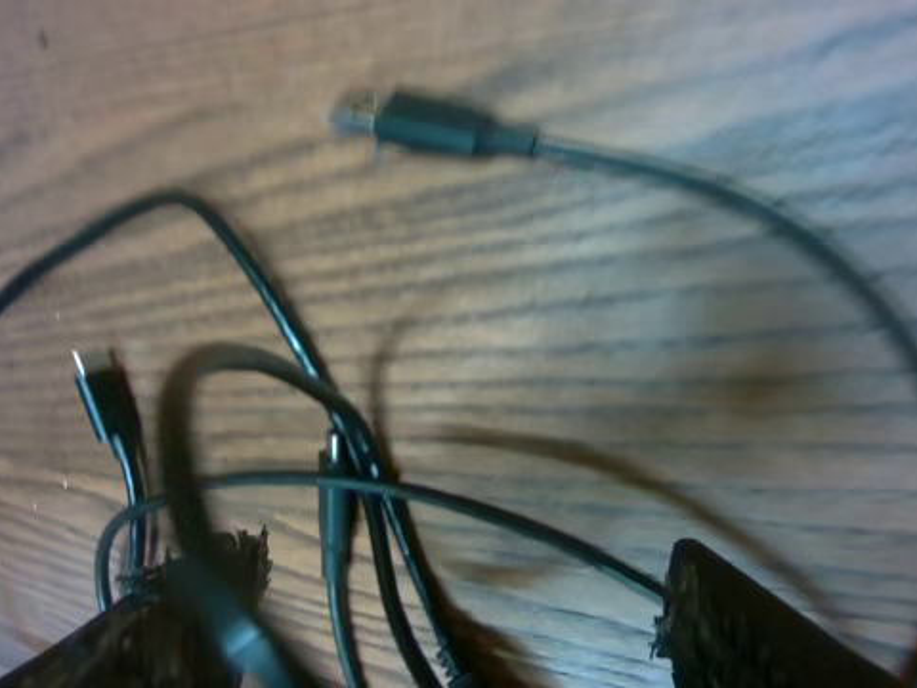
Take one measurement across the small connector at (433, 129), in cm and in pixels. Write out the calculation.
Actual size ≈ 1.3 cm
Edges: (430, 151), (440, 98)
Size in pixels = √((440 − 430)² + (151 − 98)²) = 54 px
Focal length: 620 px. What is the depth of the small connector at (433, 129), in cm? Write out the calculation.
Depth = focal length × actual size / size in pixels = 620 × 1.3 / 54 = 14.9 cm
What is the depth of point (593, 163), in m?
0.14
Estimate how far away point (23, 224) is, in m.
0.21
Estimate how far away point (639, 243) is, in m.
0.14
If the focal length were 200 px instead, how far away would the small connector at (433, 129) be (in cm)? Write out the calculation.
Depth = focal length × actual size / size in pixels = 200 × 1.3 / 54 = 4.8 cm
